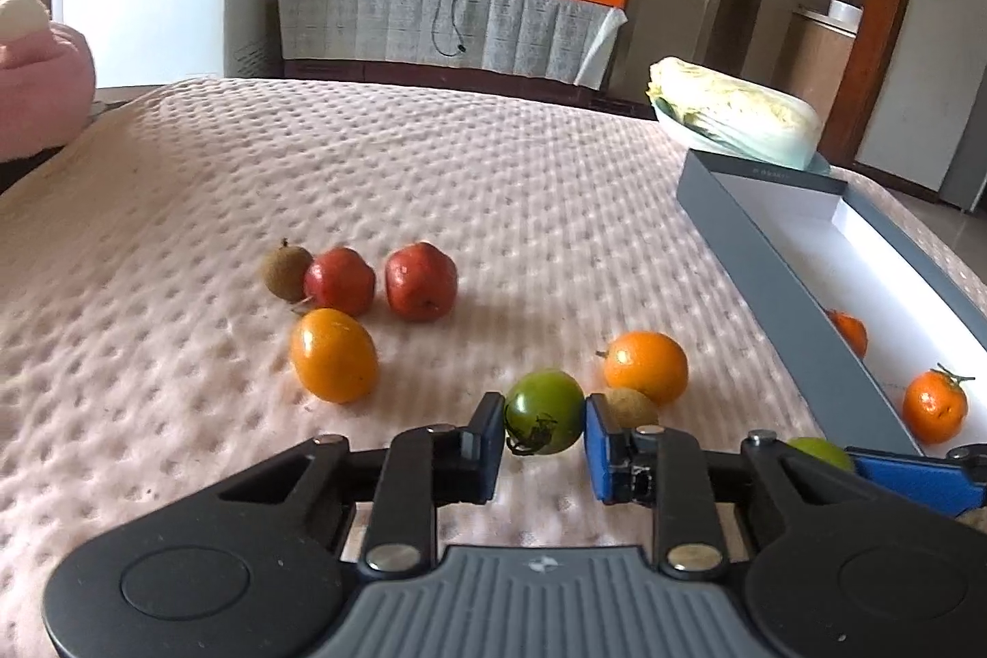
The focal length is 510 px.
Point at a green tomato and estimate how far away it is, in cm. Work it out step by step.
Pixel: (544, 420)
Opposite edges: (544, 369), (544, 454)
Apparent size = 454 - 369 = 85 px
Physical size ≈ 2.6 cm
Depth = focal length × physical size / apparent size = 510 × 2.6 / 85 = 15.6 cm
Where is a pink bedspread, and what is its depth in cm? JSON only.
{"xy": [477, 201], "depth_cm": 33.2}
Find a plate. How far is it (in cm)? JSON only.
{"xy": [683, 131], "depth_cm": 45.6}
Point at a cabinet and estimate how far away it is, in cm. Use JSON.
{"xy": [443, 22], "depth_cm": 155.5}
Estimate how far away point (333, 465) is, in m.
0.09
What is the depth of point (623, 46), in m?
1.99
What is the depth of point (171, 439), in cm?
14.5
